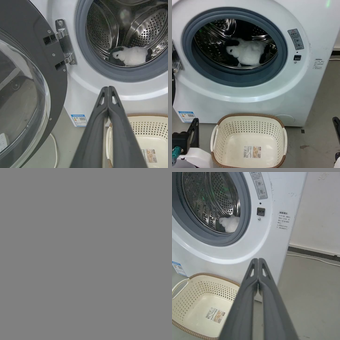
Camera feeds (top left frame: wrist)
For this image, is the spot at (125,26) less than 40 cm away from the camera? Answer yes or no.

No

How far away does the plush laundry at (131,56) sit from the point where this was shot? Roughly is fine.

Roughly 50 cm from the viewpoint.

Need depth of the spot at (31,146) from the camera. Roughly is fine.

Looks like 26 cm.

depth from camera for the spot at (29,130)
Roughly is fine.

Approximately 32 cm.

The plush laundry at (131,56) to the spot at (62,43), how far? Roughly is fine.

32 cm

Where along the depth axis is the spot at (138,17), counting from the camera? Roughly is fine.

56 cm, roughly.

